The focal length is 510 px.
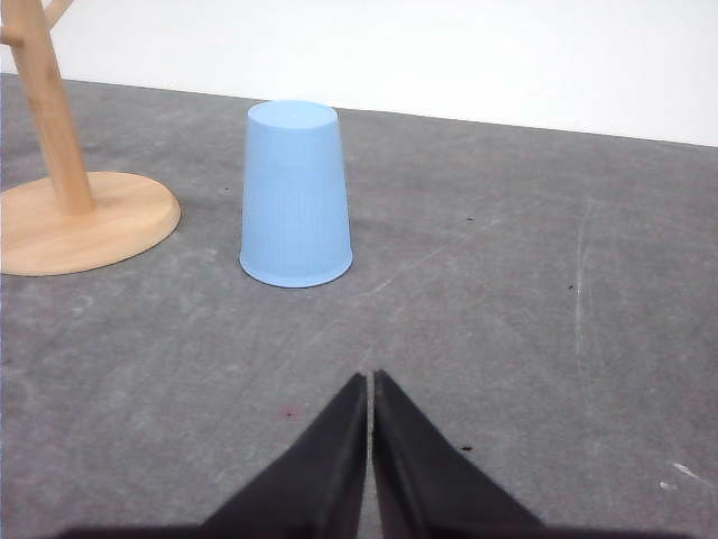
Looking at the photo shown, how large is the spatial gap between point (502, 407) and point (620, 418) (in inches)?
2.48

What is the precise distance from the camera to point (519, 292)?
1.189ft

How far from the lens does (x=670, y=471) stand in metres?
0.245

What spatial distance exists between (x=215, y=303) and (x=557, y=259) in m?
0.261

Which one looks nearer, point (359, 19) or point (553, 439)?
point (553, 439)

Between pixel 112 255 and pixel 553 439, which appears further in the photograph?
pixel 112 255

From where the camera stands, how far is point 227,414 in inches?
10.11

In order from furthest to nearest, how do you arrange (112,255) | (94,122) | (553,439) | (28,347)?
(94,122) → (112,255) → (28,347) → (553,439)

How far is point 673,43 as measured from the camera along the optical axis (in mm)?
608

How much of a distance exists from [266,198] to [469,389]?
17.0 centimetres

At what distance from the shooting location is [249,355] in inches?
11.54

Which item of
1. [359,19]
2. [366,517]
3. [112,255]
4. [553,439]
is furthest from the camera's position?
[359,19]

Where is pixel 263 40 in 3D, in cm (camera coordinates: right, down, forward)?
(-14.1, -30.3, 68.0)

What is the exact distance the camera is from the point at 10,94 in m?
0.669

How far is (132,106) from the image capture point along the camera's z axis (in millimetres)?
656

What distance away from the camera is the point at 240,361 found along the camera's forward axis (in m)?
0.289

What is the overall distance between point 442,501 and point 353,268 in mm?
307

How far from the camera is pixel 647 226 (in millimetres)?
460

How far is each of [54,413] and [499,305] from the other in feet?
0.876

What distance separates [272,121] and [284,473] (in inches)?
10.35

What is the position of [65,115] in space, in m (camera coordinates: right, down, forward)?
(-0.212, -0.107, 0.356)

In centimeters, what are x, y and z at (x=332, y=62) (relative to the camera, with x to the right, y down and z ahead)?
(-4.8, -27.5, 68.0)

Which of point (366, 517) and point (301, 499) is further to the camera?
point (366, 517)
